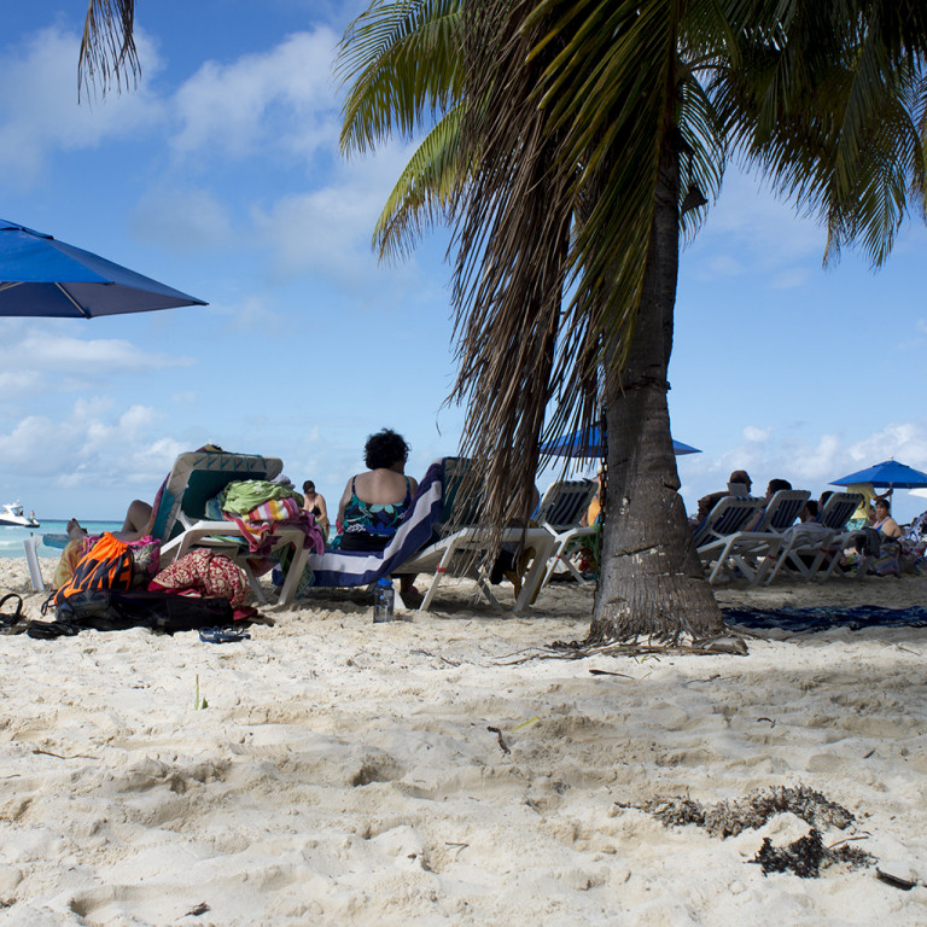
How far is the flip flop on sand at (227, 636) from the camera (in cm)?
418.4
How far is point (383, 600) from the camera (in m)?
5.041
